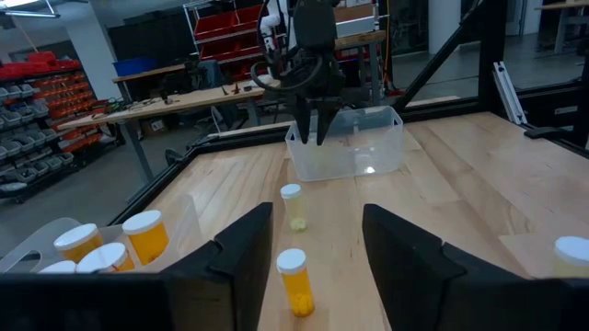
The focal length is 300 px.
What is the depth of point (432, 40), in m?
4.759
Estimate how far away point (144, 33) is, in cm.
434.8
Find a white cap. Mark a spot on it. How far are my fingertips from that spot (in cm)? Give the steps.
Where the fingertips would meet: pixel (324, 220), depth ≈ 11.0 cm
White cap: pixel (291, 261), depth ≈ 26.2 cm
Forward = object depth - fingertip depth = 26.2 - 11.0 = 15.2 cm
Right of the fingertips ≈ -1.5 cm
Down from the fingertips ≈ 6.3 cm
Total distance = sqrt(forward^2 + right^2 + down^2) = sqrt(15.2^2 + (-1.5)^2 + 6.3^2) = 16.5 cm
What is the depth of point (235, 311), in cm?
6.1
